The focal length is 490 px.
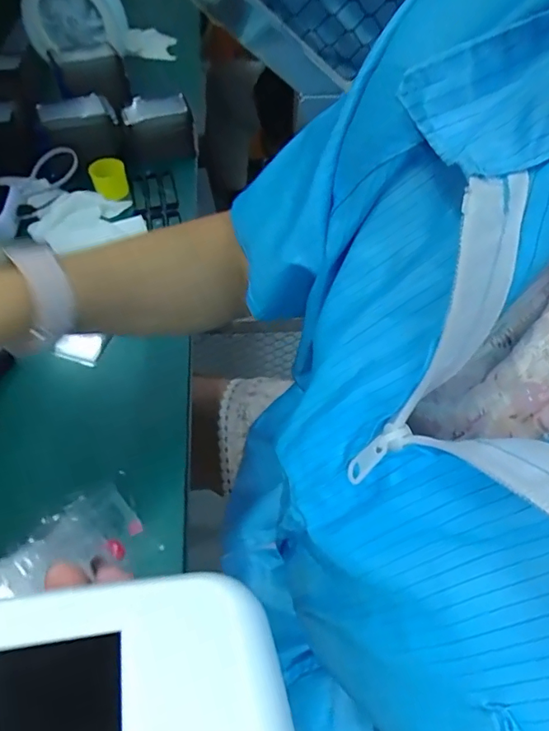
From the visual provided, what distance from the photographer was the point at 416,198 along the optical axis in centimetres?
21.5

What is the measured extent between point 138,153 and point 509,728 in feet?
2.079

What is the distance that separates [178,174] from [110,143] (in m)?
0.092

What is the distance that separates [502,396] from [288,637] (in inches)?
11.73

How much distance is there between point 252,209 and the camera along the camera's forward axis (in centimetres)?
32.7

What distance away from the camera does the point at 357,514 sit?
209 mm

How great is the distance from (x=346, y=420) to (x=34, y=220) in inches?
19.14

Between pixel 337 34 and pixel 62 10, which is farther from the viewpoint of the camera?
pixel 62 10

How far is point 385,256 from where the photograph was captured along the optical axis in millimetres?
224

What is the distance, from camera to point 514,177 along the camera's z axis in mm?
145

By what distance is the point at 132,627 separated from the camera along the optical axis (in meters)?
0.173

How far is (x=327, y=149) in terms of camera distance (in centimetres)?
25.1

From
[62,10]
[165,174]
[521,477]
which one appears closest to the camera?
[521,477]

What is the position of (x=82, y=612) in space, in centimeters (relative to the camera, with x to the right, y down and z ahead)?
(-6.8, 8.8, 17.3)

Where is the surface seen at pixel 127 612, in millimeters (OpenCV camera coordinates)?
(-53, 90, 176)

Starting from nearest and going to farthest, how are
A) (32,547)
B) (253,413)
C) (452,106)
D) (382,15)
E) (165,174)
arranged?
(452,106)
(32,547)
(382,15)
(253,413)
(165,174)

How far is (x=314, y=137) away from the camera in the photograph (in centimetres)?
28.5

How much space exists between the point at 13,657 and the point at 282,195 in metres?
0.260

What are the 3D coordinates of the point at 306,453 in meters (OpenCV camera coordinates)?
(0.016, 0.044, 0.240)

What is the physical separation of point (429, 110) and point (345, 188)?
0.063m

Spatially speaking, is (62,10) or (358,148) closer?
(358,148)

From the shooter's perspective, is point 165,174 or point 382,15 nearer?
point 382,15

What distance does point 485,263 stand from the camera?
14.6cm
